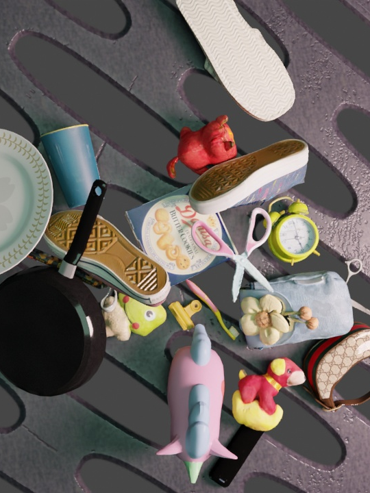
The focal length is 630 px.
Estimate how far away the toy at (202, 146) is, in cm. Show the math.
Edges: (166, 168), (236, 146)
True size parallel to the image plane ≈ 12.1 cm
Size in the image = √((236 - 166)² + (168 - 146)²) = 73 px
Distance from the camera = focal length × true size / size in the image = 630 × 12.1 / 73 = 104.4 cm
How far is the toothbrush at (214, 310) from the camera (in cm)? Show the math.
Edges: (186, 279), (237, 337)
True size parallel to the image plane ≈ 13.1 cm
Size in the image = √((237 - 186)² + (337 - 279)²) = 77 px
Distance from the camera = focal length × true size / size in the image = 630 × 13.1 / 77 = 107.2 cm
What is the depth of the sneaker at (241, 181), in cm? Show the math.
Edges: (189, 202), (308, 157)
True size parallel to the image plane ≈ 21.2 cm
Size in the image = √((308 - 189)² + (202 - 157)²) = 127 px
Distance from the camera = focal length × true size / size in the image = 630 × 21.2 / 127 = 105.2 cm
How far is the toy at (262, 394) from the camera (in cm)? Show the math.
Edges: (271, 360), (271, 430)
True size parallel to the image plane ≈ 11.8 cm
Size in the image = 430 - 360 = 70 px
Distance from the camera = focal length × true size / size in the image = 630 × 11.8 / 70 = 106.2 cm
